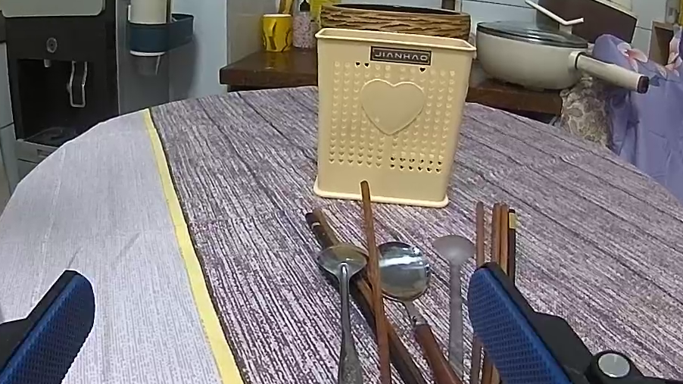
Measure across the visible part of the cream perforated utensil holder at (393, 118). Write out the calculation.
True span ~ 12.8 cm
Edge pixels: (319, 111), (460, 124)
Span in pixels = sqrt((460 - 319)**2 + (124 - 111)**2) = 142 px
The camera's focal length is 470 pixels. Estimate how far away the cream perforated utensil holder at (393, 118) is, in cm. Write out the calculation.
Depth = focal length * true span / span in pixels = 470 * 12.8 / 142 = 42.4 cm
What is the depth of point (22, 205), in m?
0.394
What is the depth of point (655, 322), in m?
0.234
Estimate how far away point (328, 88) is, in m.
0.405
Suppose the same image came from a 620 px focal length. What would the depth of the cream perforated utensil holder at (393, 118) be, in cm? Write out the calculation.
Depth = focal length * true span / span in pixels = 620 * 12.8 / 142 = 55.9 cm
